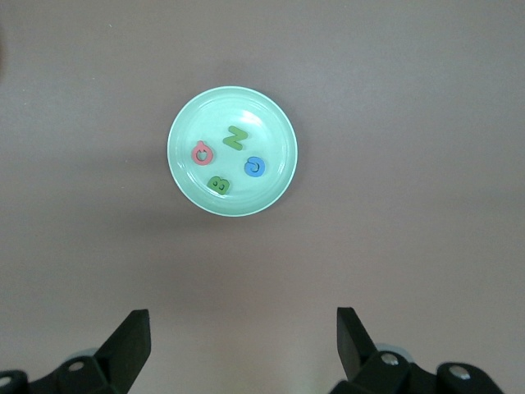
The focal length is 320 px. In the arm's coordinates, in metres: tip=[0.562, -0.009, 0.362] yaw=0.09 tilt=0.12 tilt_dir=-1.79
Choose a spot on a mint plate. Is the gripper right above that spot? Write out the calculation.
Mint plate: pixel (231, 151)
Going straight down, the gripper lands at: (263, 183)
Error right in the picture ~ -0.050 m
Error up in the picture ~ 0.053 m
Picture right, in the arm's axes = (cos(yaw), sin(yaw)) = (cos(0.09), sin(0.09)) = (0.996, 0.090)
Picture up, in the arm's axes = (-sin(yaw), cos(yaw)) = (-0.090, 0.996)
Move = error right * picture right + error up * picture up = -0.050 * (0.996, 0.090) + 0.053 * (-0.090, 0.996) = (-0.055, 0.048) m
New position = tip + move = (0.562, -0.009) + (-0.055, 0.048) = (0.507, 0.039) m
Length of the move = sqrt((-0.055)**2 + 0.048**2) = 0.073 m
Lined up (within 0.02 m)? 0.073 >= 0.02, so no
